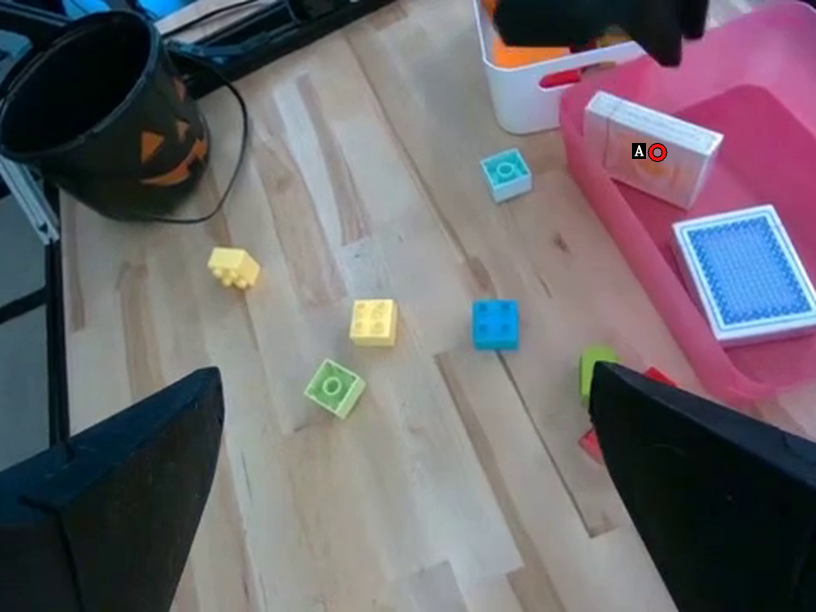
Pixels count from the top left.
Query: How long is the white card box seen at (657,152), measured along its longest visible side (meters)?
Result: 0.093 m
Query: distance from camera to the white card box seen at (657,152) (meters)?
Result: 0.392 m
